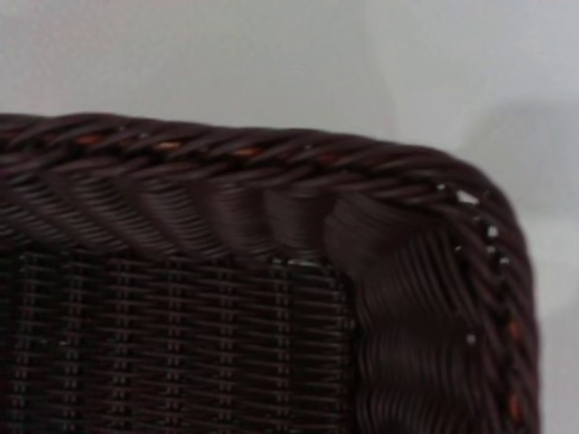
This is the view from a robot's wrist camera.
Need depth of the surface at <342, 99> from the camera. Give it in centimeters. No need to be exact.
Close to 25 centimeters.
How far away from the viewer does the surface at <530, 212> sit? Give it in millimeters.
Approximately 240 millimeters.
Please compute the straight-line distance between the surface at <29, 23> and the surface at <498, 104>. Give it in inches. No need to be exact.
It's about 8 inches.
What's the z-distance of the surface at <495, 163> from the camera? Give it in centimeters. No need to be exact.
The surface at <495, 163> sits about 24 centimeters away.
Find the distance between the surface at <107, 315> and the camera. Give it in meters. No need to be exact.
It's roughly 0.23 meters from the lens.
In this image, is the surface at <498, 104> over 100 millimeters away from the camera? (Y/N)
Y
